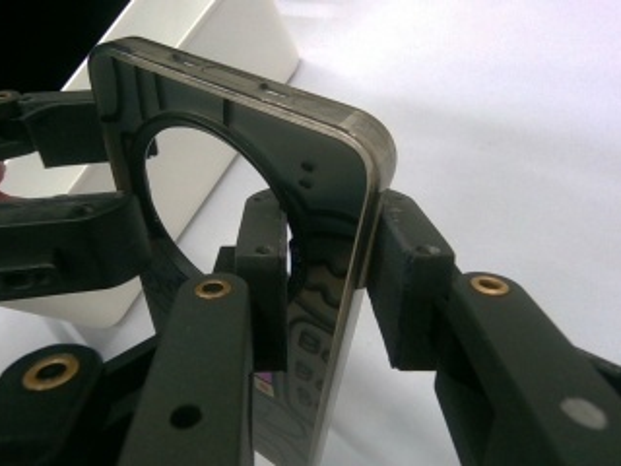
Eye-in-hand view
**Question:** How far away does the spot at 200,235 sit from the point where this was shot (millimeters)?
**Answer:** Maybe 307 mm.

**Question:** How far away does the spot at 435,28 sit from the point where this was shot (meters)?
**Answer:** Maybe 0.301 m.

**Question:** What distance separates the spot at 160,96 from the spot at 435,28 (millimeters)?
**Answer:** My estimate is 274 mm.

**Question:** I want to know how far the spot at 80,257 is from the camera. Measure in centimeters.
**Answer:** The depth is 8.1 cm.

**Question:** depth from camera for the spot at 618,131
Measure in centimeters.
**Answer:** It's about 21.5 cm away.

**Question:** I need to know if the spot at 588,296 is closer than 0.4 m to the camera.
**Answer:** yes

